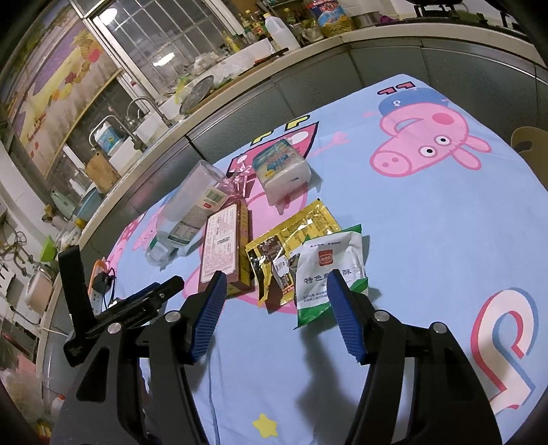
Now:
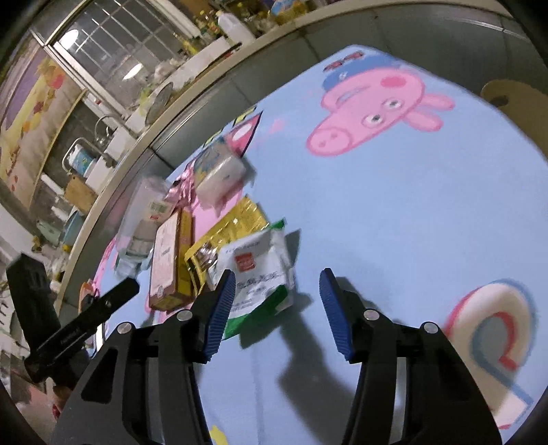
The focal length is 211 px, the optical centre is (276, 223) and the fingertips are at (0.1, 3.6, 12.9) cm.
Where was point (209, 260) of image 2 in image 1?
[275, 253]
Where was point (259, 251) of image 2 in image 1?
[338, 249]
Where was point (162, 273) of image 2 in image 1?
[220, 261]
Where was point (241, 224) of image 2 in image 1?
[312, 224]
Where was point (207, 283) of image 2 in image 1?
[273, 274]
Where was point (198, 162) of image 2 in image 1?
[259, 159]
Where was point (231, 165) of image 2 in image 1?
[302, 168]
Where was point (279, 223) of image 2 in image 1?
[357, 227]
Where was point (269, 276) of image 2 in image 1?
[344, 271]
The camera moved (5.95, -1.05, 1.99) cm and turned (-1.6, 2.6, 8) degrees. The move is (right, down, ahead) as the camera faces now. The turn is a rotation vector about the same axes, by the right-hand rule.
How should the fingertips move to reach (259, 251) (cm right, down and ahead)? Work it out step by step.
In image 1: (338, 249)
Lens distortion: small
Corrected for the turn = (338, 249) rotated by (1.6, -2.6, -8) degrees = (330, 235)
Parallax in x = 330 - 259 = 71 px
Pixels from centre = 330 - 276 = 54 px
Depth = (focal length × move right - pixels from centre × move ahead) / parallax = (211 × 5.95 - 54 × 1.99) / 71 = (1255.45 - 107.46) / 71 = 1147.99 / 71 = 16.2 cm
Right of the camera = (x - centre x) × depth / focal length = (259 - 276) × 16.2 / 211 = -1.3 cm
Down from the camera = (y - centre y) × depth / focal length = (251 - 223) × 16.2 / 211 = 2.1 cm
Offset = (right, down, depth) - fingertips = (-1.3, 2.1, 16.2) - (0.1, 3.6, 12.9) = (-1.4, -1.5, 3.3) cm
Would closing now pinch that exact spot? no
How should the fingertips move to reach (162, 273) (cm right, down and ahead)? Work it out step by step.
In image 1: (220, 261)
Lens distortion: too large to triangulate
Depth ≈ 20.6 cm
Right of the camera ≈ -12.6 cm
Down from the camera ≈ 5.6 cm
Offset = (right, down, depth) - fingertips = (-12.6, 5.6, 20.6) - (0.1, 3.6, 12.9) = (-12.7, 2.0, 7.7) cm
Would closing now pinch that exact spot? no
